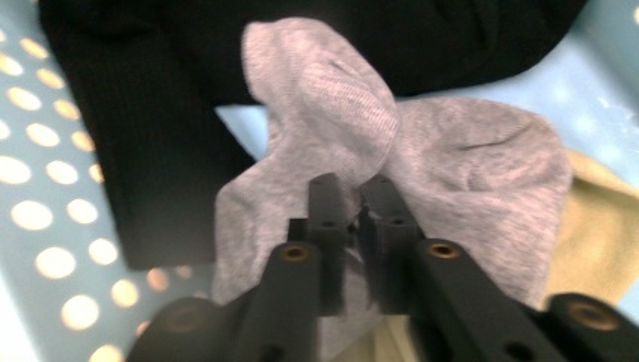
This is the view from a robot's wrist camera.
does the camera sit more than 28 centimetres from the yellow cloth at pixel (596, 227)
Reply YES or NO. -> NO
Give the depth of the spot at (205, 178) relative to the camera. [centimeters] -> 13.6
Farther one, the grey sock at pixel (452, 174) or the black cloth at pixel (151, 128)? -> black cloth
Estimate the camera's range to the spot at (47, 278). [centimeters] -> 8.3
